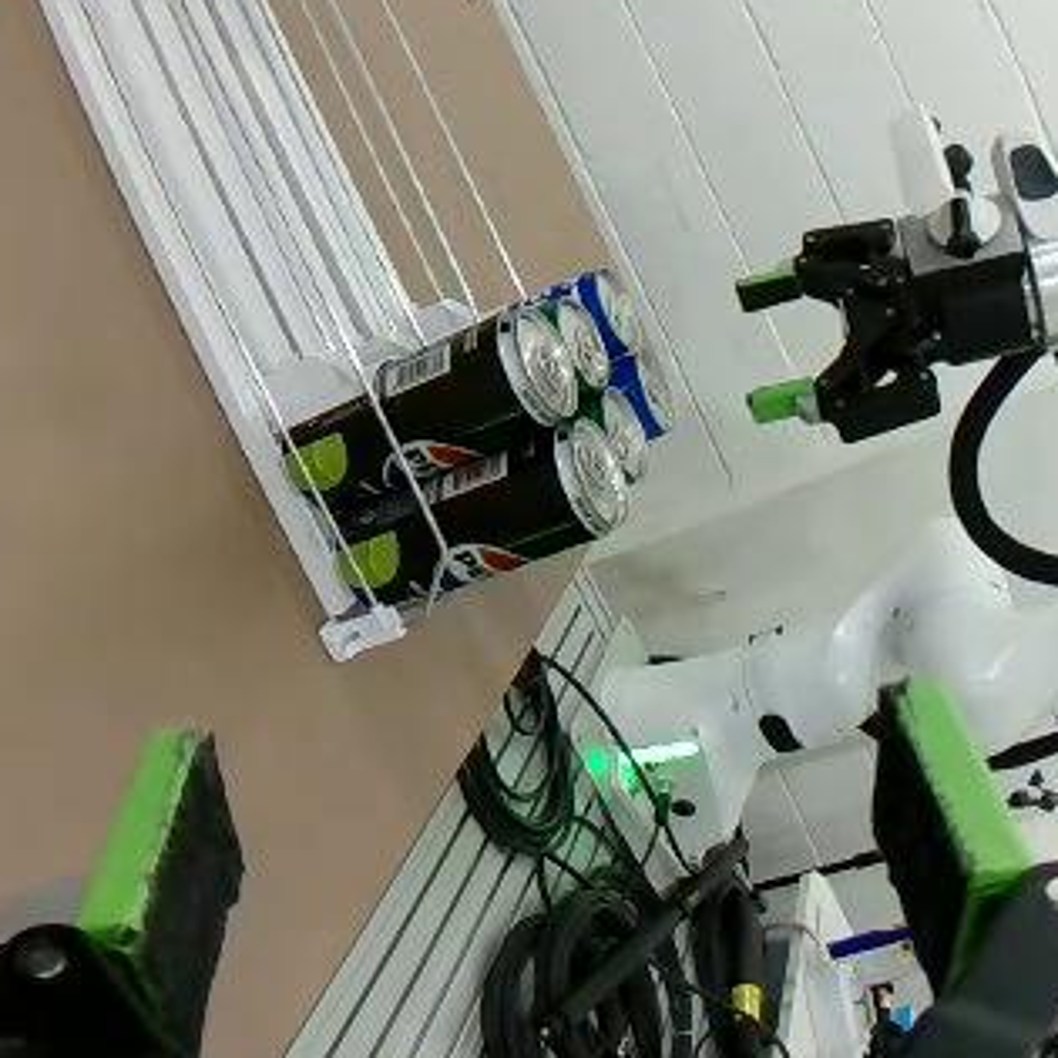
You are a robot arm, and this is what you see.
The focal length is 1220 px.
### I'm trying to tell which is farther from the camera, the black can at [512, 508] or the white rack.
the white rack

### Could you tell me how long the black can at [512, 508] is in the real world? Answer in cm.
approx. 14.2 cm

### How far are the white rack at [280, 280] and the black can at [512, 508] from each other? Answer in cm.
approx. 18.9 cm

